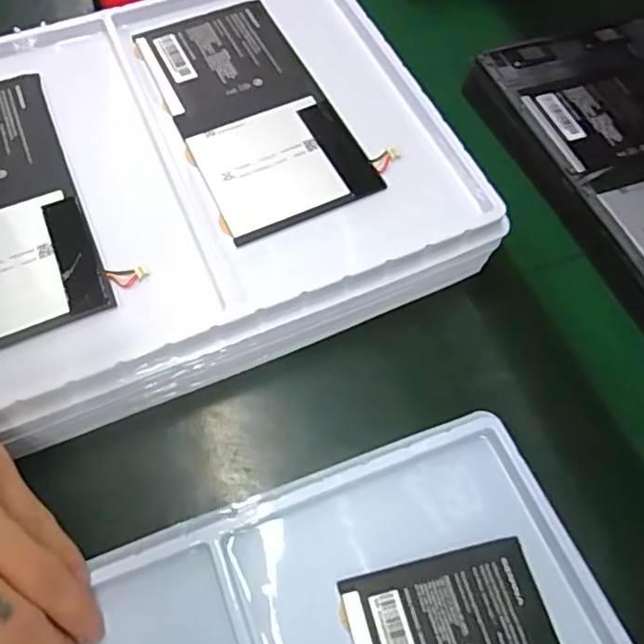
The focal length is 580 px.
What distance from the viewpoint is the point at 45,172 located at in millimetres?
303

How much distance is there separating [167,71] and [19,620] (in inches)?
11.77

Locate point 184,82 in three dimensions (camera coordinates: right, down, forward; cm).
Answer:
(-8.7, -15.1, 34.4)

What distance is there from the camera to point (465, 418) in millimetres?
330

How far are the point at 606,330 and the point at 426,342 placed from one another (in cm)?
11.6

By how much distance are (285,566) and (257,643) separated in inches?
1.33

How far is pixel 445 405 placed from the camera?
33.6 cm

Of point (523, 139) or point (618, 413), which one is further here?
point (523, 139)

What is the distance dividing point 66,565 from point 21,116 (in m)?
0.246

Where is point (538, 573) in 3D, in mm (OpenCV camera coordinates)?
(100, 116, 302)

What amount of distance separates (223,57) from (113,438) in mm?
241

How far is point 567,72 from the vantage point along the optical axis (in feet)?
1.450

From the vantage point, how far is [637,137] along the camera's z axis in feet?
1.375

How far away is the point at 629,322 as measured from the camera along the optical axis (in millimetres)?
382

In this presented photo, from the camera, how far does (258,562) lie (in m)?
0.288

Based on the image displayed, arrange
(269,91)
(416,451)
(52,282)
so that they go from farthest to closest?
(269,91) > (416,451) > (52,282)

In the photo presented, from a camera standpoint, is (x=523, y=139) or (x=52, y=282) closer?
(x=52, y=282)

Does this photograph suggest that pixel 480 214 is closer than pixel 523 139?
Yes

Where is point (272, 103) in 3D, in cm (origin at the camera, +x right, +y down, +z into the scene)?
(-3.1, -13.4, 34.1)

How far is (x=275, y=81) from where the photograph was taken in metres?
0.349

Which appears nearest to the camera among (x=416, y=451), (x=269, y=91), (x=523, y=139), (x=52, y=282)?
(x=52, y=282)

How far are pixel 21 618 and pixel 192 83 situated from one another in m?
0.293

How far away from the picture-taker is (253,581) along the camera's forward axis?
285mm
